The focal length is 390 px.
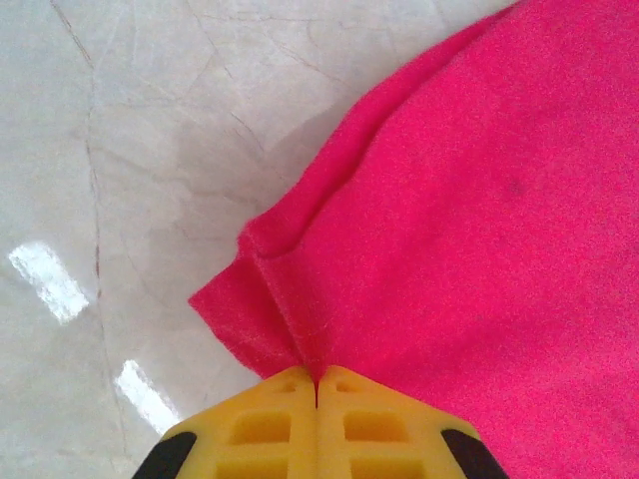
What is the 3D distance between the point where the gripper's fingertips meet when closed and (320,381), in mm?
14

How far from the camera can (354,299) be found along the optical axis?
144mm

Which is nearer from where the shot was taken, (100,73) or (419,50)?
(100,73)

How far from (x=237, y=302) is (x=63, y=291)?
5.6cm

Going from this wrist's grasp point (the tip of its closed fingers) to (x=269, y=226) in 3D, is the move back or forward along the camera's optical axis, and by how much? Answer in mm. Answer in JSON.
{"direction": "forward", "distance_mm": 42}

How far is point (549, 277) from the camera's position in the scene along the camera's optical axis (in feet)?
0.521

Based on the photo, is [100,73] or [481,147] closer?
[100,73]

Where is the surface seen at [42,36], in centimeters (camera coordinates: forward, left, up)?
(11.1, 7.7, 5.8)

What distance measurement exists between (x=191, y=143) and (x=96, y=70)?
33mm

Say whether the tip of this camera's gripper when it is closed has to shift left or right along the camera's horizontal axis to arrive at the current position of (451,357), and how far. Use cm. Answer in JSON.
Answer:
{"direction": "right", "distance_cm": 5.4}

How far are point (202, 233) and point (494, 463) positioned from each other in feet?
0.342

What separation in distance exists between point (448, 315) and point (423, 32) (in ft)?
0.342

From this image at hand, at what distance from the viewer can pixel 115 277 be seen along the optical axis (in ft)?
0.418

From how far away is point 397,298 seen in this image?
149 millimetres

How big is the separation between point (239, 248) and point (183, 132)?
1.64 inches

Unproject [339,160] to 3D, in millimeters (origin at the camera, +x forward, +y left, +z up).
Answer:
(136, -9, 28)

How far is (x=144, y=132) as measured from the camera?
0.397 ft

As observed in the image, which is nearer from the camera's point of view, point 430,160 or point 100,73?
point 100,73

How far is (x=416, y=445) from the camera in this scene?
5.9 centimetres

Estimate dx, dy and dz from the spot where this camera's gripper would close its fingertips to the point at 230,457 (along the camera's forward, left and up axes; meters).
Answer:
(-0.036, 0.013, 0.003)

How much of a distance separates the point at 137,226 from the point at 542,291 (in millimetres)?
156

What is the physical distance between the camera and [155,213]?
0.415ft

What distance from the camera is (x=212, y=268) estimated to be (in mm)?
134

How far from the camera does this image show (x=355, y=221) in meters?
0.139

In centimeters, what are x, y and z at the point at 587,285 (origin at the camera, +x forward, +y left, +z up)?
(16.2, -11.5, -1.9)
